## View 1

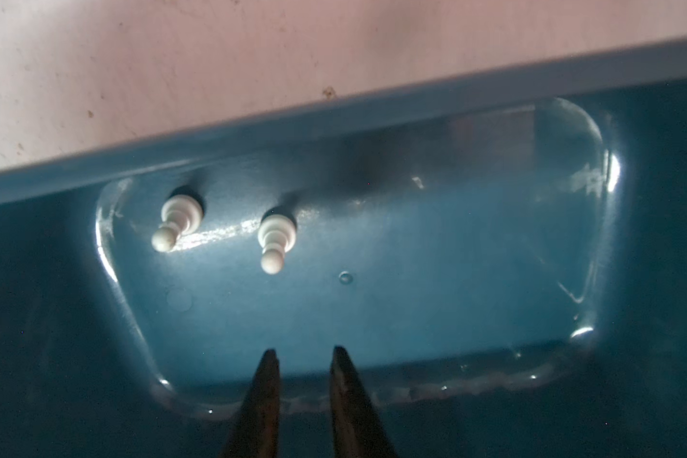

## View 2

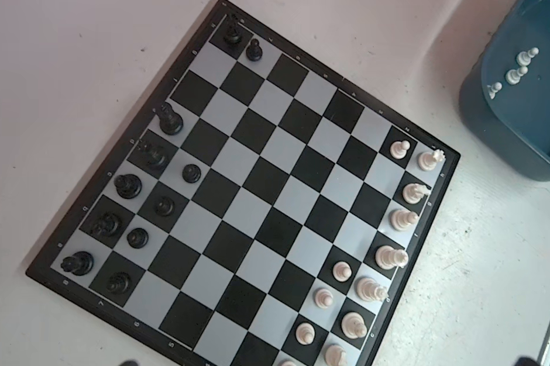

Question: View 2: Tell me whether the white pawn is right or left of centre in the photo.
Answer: right

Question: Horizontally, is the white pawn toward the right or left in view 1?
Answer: left

